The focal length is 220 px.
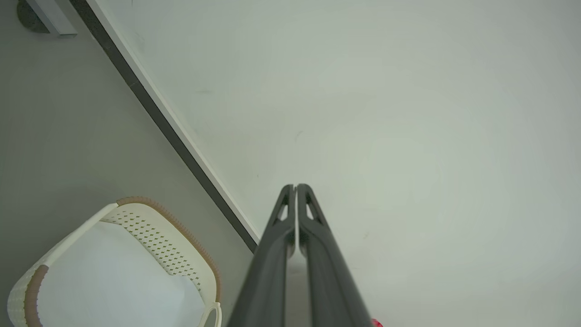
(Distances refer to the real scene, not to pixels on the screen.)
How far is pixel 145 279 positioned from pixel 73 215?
0.586ft

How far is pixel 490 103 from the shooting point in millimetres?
482

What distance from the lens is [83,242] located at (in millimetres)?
347

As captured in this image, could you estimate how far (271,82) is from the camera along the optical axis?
535 mm

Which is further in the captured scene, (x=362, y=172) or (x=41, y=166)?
(x=362, y=172)

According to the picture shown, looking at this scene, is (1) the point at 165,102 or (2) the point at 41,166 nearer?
(2) the point at 41,166

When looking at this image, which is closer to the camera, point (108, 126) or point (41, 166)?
point (41, 166)

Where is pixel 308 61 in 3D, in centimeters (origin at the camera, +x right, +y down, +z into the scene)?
(4.5, -21.4, 49.8)

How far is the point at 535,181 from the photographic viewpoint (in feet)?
1.797

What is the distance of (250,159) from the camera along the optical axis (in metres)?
0.664

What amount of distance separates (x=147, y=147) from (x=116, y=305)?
359mm

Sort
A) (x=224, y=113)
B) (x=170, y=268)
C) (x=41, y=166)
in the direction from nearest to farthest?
1. (x=41, y=166)
2. (x=170, y=268)
3. (x=224, y=113)

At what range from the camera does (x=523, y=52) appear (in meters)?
0.416

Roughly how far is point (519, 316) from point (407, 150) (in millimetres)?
932

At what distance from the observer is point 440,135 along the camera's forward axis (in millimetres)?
540

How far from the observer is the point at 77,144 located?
43.6 cm

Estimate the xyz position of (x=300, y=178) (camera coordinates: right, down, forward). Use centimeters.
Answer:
(3.7, 6.4, 66.9)

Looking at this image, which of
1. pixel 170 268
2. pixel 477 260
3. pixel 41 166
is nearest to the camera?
pixel 41 166

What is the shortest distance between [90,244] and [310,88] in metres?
0.516

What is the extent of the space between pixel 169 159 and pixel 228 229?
0.290m

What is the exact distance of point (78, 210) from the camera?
1.324ft

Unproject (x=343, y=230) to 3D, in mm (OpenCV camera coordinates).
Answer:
(189, 249, 757)

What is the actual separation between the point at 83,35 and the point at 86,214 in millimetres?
407
